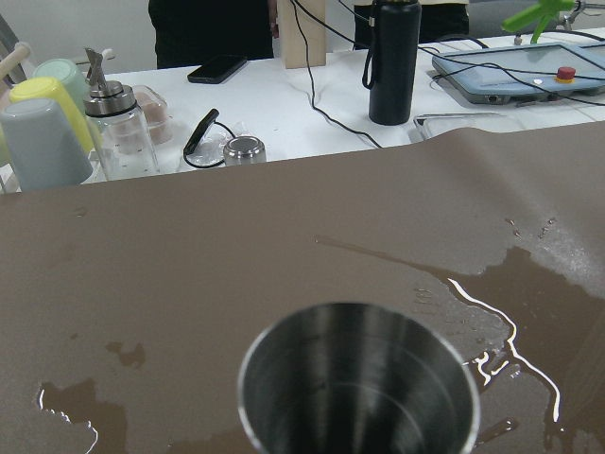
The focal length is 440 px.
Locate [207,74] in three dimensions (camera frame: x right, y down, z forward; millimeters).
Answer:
(-206, -336, 950)

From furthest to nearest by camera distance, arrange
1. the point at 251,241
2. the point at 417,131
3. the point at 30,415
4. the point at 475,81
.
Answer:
1. the point at 475,81
2. the point at 417,131
3. the point at 251,241
4. the point at 30,415

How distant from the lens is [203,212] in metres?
0.38

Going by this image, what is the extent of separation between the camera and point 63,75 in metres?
0.53

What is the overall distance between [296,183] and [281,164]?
0.04m

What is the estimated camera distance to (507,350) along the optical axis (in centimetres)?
26.0

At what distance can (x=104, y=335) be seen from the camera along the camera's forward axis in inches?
11.07

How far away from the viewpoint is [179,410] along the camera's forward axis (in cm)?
23.8

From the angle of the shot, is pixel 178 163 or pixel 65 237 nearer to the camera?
pixel 65 237

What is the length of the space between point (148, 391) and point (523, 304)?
23.8 cm

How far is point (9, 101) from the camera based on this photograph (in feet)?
1.57

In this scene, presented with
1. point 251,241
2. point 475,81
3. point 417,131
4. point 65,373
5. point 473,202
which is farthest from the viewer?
point 475,81

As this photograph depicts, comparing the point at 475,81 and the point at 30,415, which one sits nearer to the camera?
the point at 30,415

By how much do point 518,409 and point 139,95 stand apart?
68.6 centimetres

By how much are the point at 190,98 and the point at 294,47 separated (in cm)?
26.3

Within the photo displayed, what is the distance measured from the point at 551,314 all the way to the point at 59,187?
0.43m

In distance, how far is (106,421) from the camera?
9.24 inches

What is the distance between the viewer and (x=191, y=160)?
0.65m

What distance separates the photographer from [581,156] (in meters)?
0.43

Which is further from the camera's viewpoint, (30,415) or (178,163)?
(178,163)

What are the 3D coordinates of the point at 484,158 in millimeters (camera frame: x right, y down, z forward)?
(176, -69, 428)

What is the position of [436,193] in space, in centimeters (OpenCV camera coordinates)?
(11.9, -3.2, 39.3)

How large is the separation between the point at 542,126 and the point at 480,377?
2.014ft
